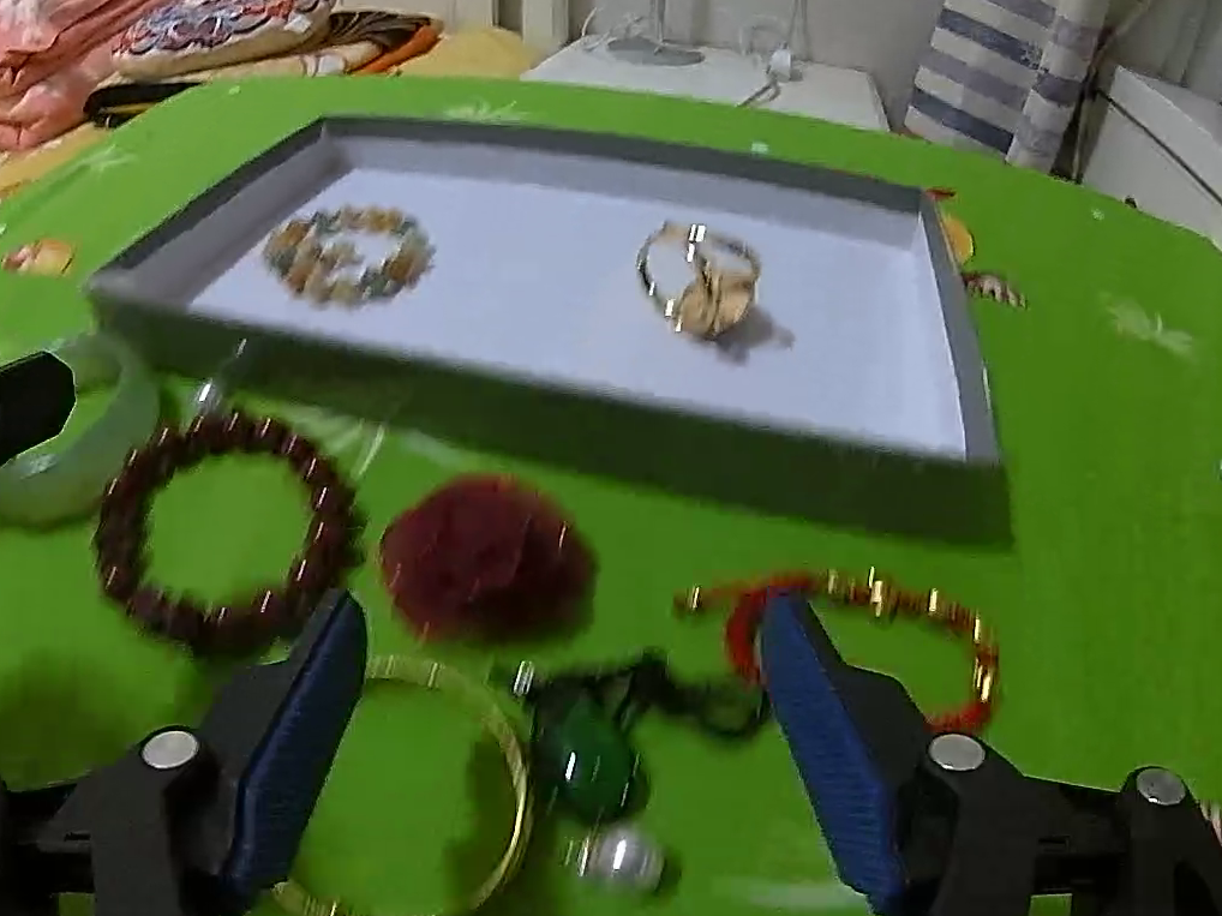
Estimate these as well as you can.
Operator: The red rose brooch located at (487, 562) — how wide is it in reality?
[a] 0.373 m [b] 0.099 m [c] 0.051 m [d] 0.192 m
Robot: c
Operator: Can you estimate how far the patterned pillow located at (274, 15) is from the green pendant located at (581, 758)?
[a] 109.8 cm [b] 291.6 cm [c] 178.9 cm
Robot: a
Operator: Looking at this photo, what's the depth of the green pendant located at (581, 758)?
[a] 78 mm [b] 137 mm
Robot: b
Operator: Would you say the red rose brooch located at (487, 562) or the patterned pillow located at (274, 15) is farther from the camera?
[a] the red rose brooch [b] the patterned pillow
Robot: b
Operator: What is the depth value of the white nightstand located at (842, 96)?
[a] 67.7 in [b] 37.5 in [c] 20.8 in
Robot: b
